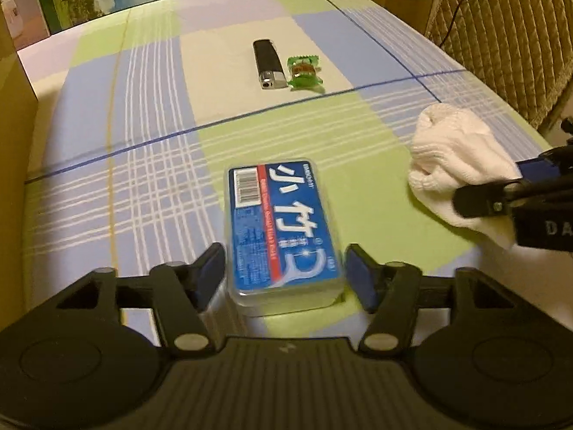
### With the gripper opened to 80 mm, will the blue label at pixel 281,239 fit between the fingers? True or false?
true

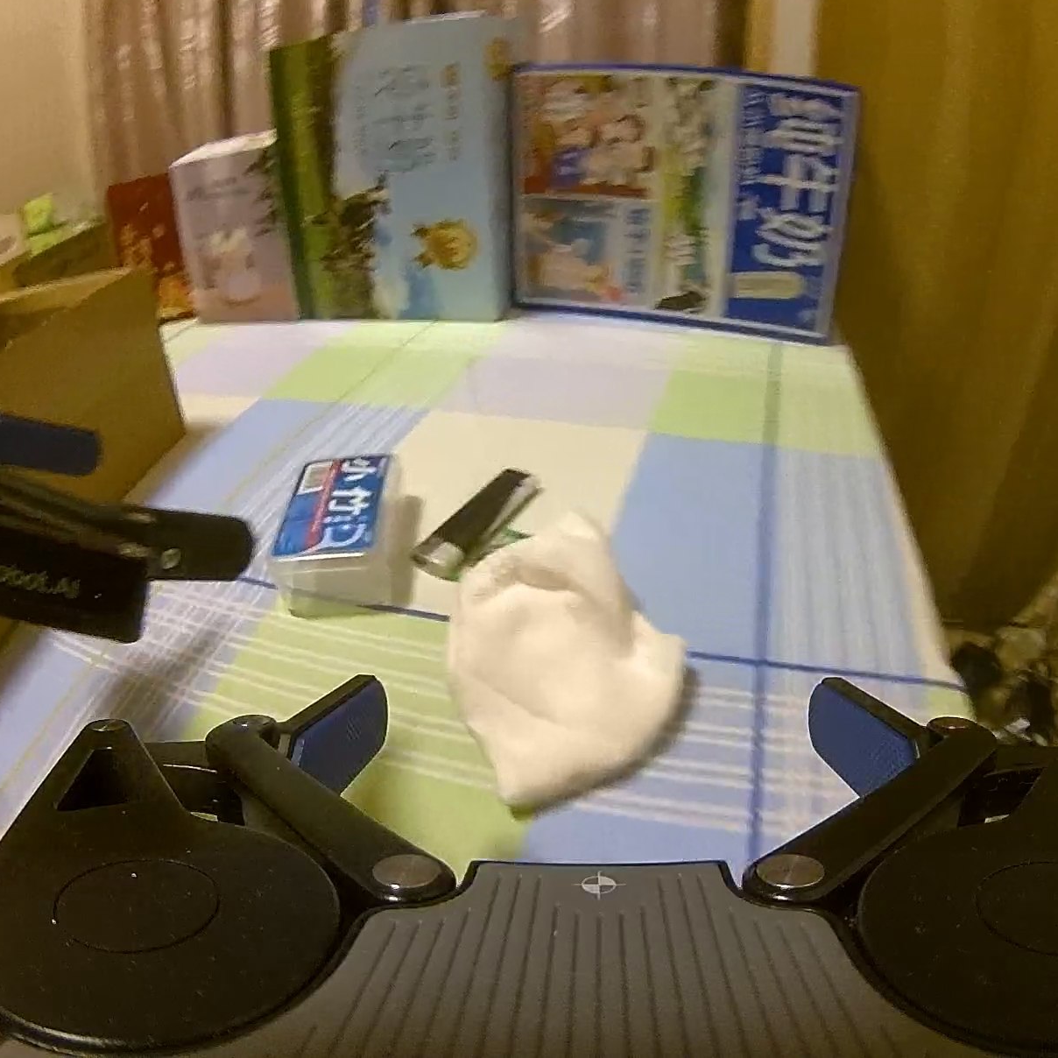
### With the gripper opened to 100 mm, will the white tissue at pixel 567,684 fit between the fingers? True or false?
true

